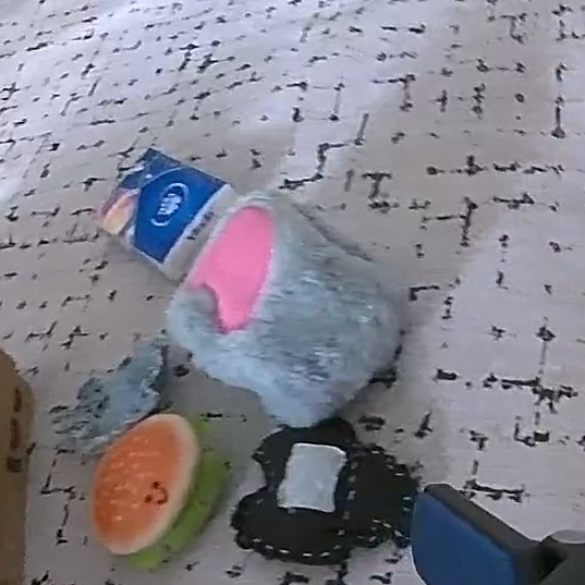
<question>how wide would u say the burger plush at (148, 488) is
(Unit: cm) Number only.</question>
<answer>5.8</answer>
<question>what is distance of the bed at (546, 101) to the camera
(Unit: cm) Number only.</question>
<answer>35.3</answer>
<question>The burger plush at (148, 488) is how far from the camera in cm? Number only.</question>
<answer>30.3</answer>
